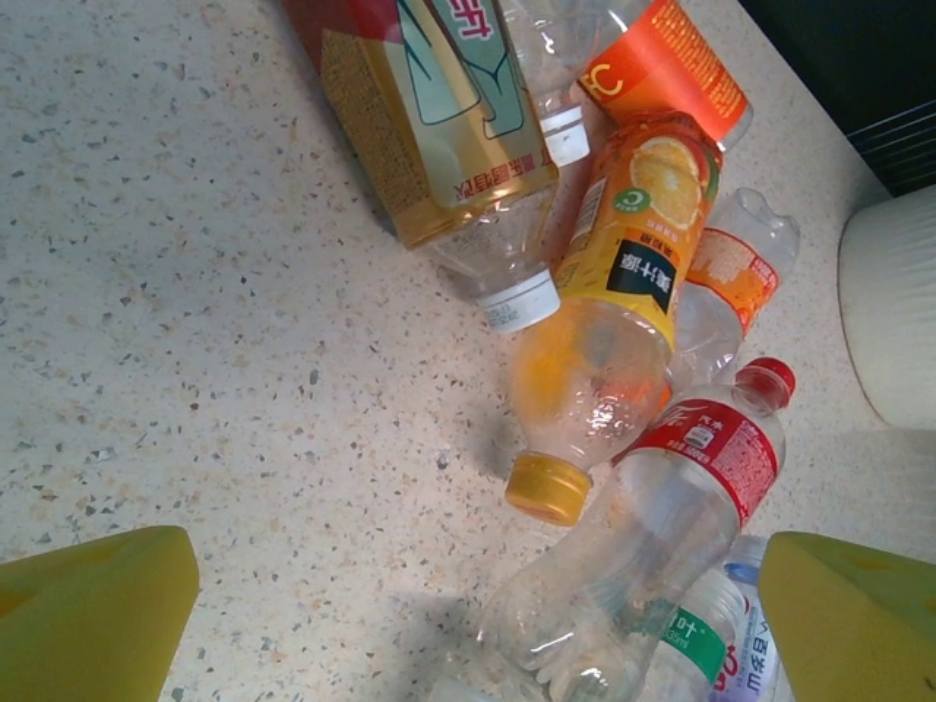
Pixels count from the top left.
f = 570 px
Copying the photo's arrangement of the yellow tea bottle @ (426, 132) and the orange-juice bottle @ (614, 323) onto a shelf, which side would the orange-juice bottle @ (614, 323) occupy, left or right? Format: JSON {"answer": "right"}
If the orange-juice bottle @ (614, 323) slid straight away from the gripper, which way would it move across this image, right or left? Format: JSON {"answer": "right"}
